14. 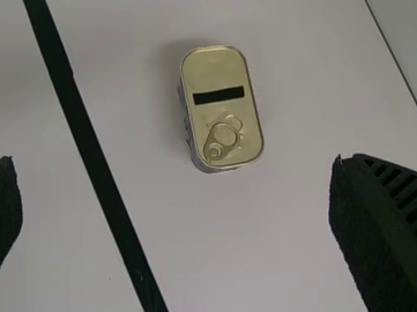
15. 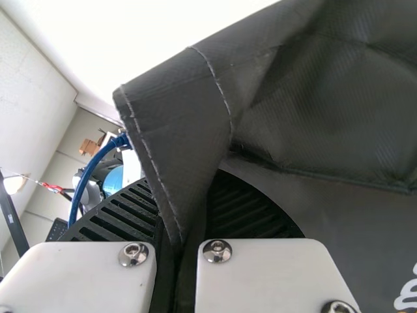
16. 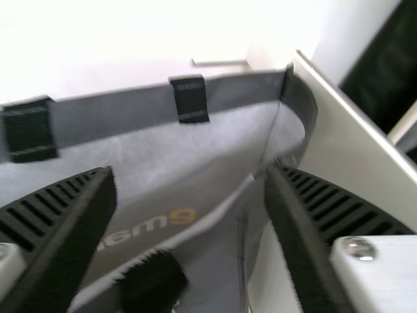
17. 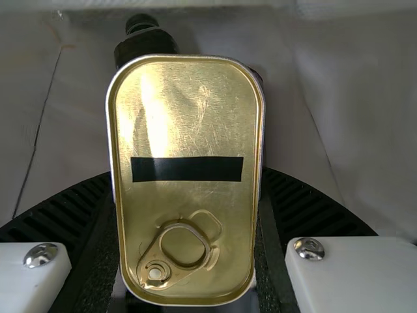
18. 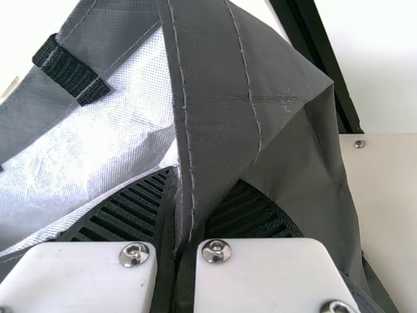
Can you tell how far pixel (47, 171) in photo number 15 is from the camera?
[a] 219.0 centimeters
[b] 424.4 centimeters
b
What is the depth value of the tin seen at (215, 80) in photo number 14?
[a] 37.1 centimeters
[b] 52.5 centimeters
a
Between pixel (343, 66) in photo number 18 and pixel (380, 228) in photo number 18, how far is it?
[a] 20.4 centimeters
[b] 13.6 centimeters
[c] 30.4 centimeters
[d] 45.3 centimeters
a
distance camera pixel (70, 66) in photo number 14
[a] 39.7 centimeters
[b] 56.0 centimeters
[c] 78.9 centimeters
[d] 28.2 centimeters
a
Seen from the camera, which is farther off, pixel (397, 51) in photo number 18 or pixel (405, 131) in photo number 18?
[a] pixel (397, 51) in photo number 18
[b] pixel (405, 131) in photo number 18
b
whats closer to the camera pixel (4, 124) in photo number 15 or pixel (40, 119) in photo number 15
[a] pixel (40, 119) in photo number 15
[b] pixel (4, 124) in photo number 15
b
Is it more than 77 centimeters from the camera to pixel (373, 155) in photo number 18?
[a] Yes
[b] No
b
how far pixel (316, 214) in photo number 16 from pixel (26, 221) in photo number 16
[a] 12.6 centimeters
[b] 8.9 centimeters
b
